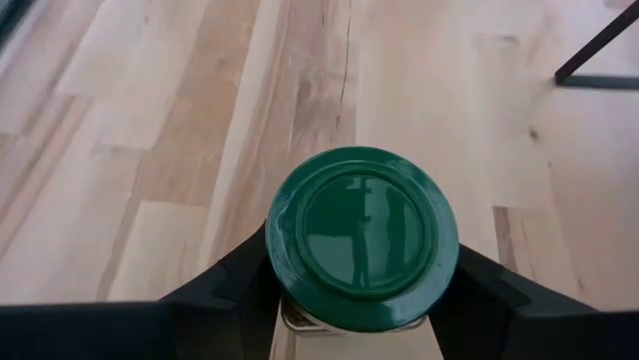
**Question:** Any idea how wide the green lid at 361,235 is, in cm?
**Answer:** 4.4 centimetres.

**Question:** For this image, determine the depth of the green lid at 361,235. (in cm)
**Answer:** 7.2 centimetres.

